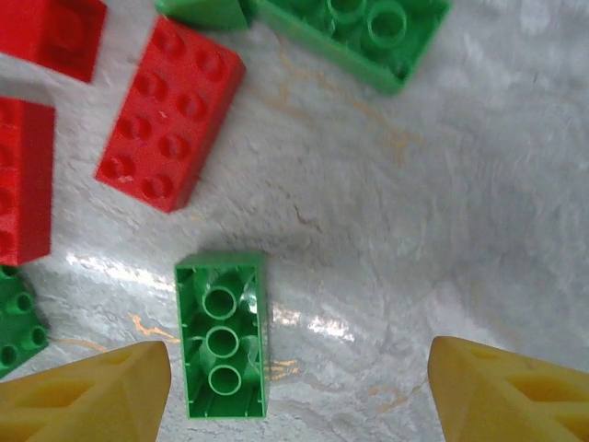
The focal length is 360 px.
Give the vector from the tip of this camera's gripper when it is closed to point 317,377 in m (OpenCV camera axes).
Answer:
(0.009, 0.035, 0.069)

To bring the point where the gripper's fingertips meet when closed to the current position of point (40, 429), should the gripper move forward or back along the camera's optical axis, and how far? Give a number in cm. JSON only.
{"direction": "back", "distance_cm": 3.7}

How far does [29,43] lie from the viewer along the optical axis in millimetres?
115

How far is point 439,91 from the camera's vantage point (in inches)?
5.64

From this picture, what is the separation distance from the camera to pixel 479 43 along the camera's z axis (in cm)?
14.0

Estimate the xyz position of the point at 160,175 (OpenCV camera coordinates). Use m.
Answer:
(-0.050, -0.017, 0.132)

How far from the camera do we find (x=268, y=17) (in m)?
0.129

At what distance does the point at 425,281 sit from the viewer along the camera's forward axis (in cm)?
15.5

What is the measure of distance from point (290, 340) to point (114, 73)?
0.443 ft

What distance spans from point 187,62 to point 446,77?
0.100 meters

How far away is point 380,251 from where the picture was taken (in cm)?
15.3

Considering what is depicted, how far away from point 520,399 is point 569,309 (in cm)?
12.4

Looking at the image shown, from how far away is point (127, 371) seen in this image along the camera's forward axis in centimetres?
7.4

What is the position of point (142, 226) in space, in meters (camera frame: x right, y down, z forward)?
(-0.066, 0.002, 0.154)

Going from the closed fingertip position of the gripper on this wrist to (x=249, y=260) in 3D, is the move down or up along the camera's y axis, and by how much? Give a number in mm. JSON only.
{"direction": "up", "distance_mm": 20}

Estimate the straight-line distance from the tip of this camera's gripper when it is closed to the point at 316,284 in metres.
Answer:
0.064

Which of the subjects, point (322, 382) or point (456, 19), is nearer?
point (456, 19)

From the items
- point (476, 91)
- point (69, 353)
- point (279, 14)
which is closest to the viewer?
point (279, 14)

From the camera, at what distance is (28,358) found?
0.151 meters

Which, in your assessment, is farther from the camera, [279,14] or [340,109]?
[340,109]

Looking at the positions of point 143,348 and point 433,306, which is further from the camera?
point 433,306

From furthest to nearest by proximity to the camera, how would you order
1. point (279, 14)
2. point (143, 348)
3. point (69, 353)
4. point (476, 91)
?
point (69, 353) → point (476, 91) → point (279, 14) → point (143, 348)

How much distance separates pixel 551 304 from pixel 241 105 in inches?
6.20

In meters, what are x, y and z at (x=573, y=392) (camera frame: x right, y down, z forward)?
(0.051, 0.031, 0.065)

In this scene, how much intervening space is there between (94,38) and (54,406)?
0.132 m

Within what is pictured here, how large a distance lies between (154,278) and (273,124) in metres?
0.084

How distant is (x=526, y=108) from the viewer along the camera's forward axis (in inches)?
5.64
